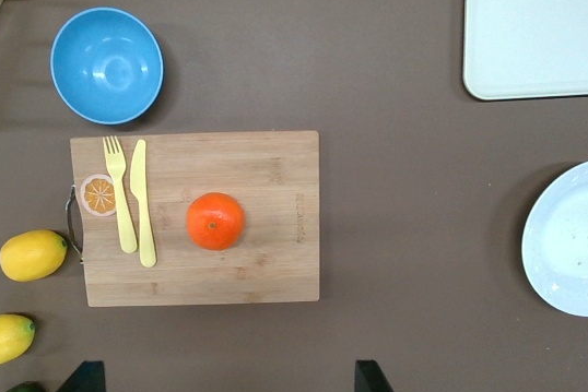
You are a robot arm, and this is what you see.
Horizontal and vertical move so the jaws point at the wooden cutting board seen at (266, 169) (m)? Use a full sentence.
In its own frame, the gripper should go toward the wooden cutting board seen at (266, 169) by 0.020 meters right and 0.080 meters up.
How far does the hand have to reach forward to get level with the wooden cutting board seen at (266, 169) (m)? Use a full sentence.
The forward offset of the wooden cutting board seen at (266, 169) from the gripper's fingertips along the approach axis is 0.409 meters.
